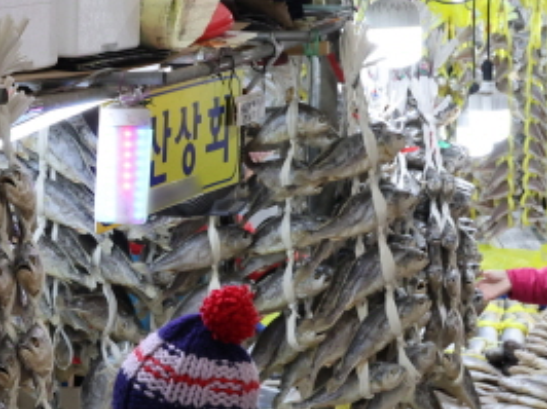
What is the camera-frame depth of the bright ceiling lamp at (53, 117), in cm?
308.7
